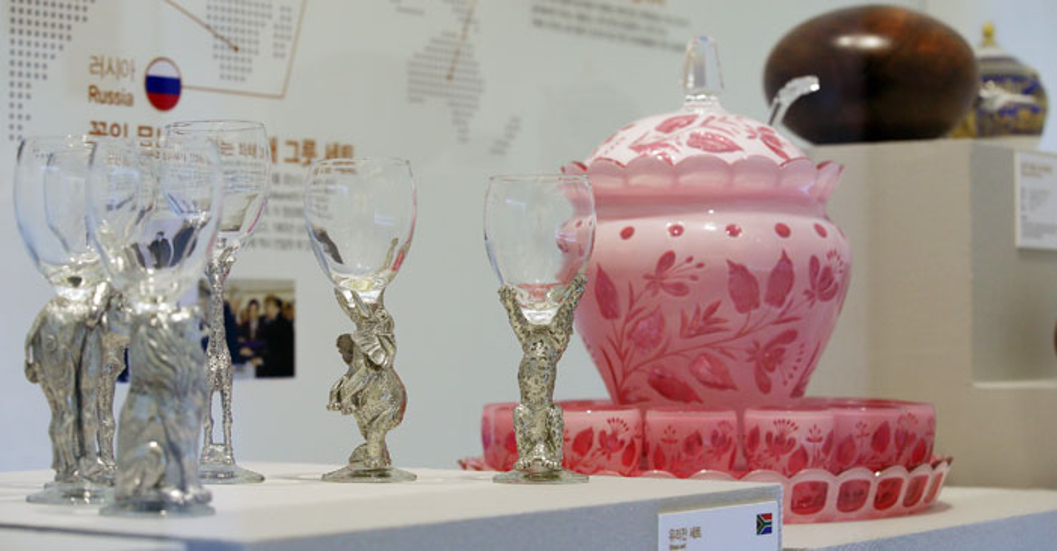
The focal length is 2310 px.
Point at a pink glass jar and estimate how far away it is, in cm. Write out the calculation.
Pixel: (708, 260)
Endpoints: (699, 52), (718, 405)
Apparent span = √((718 - 699)² + (405 - 52)²) = 354 px
Real span ≈ 26.3 cm
Depth = focal length × real span / apparent span = 2310 × 26.3 / 354 = 171.6 cm
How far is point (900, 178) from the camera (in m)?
2.085
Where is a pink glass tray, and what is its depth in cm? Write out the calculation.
Pixel: (831, 489)
Endpoints: (459, 462), (935, 494)
Apparent span = √((935 - 459)² + (494 - 462)²) = 477 px
Real span ≈ 34.0 cm
Depth = focal length × real span / apparent span = 2310 × 34.0 / 477 = 164.7 cm
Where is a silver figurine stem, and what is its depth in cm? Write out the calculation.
Pixel: (221, 382)
Endpoints: (218, 255), (224, 482)
Apparent span = √((224 - 218)² + (482 - 255)²) = 227 px
Real span ≈ 13.8 cm
Depth = focal length × real span / apparent span = 2310 × 13.8 / 227 = 140.4 cm
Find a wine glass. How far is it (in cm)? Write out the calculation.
Pixel: (154, 284)
Endpoints: (154, 148), (163, 514)
Apparent span = √((163 - 154)² + (514 - 148)²) = 366 px
Real span ≈ 19.1 cm
Depth = focal length × real span / apparent span = 2310 × 19.1 / 366 = 120.5 cm
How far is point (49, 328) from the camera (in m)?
1.283
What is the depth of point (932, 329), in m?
2.068
